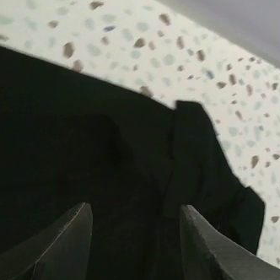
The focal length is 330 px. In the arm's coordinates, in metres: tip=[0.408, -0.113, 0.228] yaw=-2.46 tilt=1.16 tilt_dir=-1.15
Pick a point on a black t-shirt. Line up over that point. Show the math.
Black t-shirt: pixel (30, 146)
Going straight down, the gripper lands at: (29, 225)
Error right in the image ≈ -0.006 m
Error up in the image ≈ 0.081 m
Image right, in the arm's axes = (cos(yaw), sin(yaw)) = (cos(-2.46), sin(-2.46)) = (-0.777, -0.630)
Image up, in the arm's axes = (-sin(yaw), cos(yaw)) = (0.630, -0.777)
Move = error right × image right + error up × image up = -0.006 × (-0.777, -0.630) + 0.081 × (0.630, -0.777) = (0.056, -0.059) m
New position = tip + move = (0.408, -0.113) + (0.056, -0.059) = (0.464, -0.172) m
Length of the move = √(0.056² + (-0.059)²) = 0.081 m
Lined up already (within 0.02 m)? 0.081 ≥ 0.02, so no
